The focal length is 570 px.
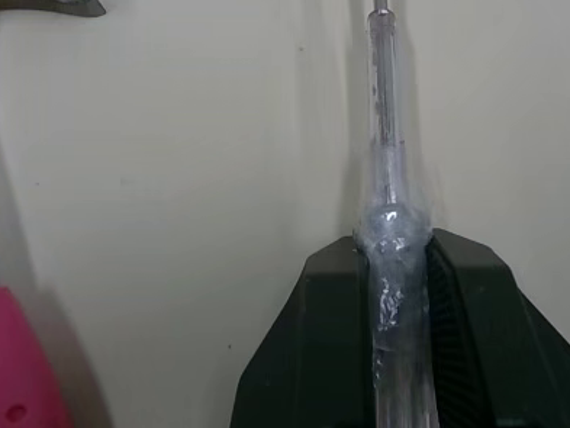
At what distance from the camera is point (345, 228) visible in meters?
0.107

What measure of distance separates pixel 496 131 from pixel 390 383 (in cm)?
5.7

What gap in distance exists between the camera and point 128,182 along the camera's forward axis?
0.112m

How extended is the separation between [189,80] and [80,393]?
62mm

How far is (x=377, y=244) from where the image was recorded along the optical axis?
9.0cm

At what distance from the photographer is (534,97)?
11.4 centimetres

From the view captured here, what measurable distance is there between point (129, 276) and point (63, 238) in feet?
0.047

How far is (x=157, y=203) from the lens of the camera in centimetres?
11.1

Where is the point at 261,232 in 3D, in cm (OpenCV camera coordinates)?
(-0.4, 0.4, 10.9)

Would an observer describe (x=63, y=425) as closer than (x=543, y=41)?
Yes

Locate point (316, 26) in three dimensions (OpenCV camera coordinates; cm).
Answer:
(0.7, -3.9, 12.0)

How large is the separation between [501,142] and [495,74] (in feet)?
0.051

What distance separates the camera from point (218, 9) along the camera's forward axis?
0.123 meters

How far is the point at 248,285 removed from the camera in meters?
0.106

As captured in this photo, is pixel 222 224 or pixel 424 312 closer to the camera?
pixel 424 312

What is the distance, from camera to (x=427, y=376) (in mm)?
86

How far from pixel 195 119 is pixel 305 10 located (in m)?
0.033

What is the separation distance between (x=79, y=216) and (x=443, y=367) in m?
0.072

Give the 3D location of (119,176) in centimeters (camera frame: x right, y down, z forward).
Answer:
(-3.1, -0.7, 11.3)

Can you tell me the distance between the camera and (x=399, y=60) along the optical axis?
115mm

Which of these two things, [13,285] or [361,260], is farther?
[13,285]
